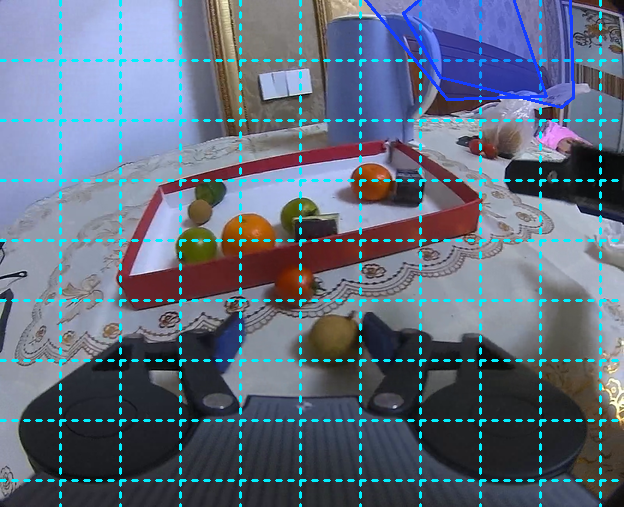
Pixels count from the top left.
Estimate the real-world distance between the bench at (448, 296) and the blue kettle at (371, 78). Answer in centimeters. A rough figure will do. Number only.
32
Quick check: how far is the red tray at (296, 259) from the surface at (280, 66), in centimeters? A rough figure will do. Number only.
78
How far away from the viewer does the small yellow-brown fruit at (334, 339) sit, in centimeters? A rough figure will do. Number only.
14
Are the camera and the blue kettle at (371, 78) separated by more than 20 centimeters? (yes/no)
Yes
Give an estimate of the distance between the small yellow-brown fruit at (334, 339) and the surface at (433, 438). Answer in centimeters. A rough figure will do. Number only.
9
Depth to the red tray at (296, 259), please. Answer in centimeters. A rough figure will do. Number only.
19
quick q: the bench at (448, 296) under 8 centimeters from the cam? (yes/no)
No
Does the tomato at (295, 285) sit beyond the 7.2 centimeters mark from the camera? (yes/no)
Yes
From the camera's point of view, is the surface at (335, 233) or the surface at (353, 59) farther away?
surface at (353, 59)
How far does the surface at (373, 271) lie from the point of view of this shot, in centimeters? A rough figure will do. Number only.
20
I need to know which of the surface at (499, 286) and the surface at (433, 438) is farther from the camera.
surface at (499, 286)
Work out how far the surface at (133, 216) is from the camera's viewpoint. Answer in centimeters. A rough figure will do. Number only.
33
